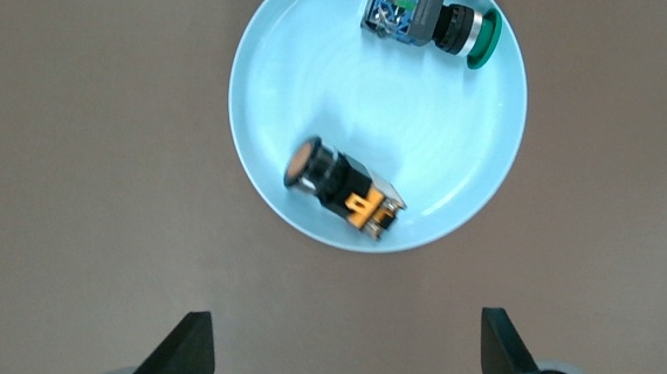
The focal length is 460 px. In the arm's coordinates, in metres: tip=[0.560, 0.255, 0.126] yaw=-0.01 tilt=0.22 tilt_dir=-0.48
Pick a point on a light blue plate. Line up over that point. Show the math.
Light blue plate: pixel (433, 124)
Going straight down, the gripper lands at: (322, 210)
Offset right in the picture ≈ 0.077 m
Offset up in the picture ≈ 0.050 m
Picture right, in the arm's axes = (cos(yaw), sin(yaw)) = (cos(-0.01), sin(-0.01)) = (1.000, -0.010)
Picture up, in the arm's axes = (-sin(yaw), cos(yaw)) = (0.010, 1.000)
Move = offset right × picture right + offset up × picture up = 0.077 × (1.000, -0.010) + 0.050 × (0.010, 1.000) = (0.077, 0.049) m
Target = tip + move = (0.560, 0.255) + (0.077, 0.049) = (0.637, 0.304) m
Length of the move = √(0.077² + 0.049²) = 0.091 m
Lined up to begin with (within 0.02 m)? 0.091 ≥ 0.02, so no
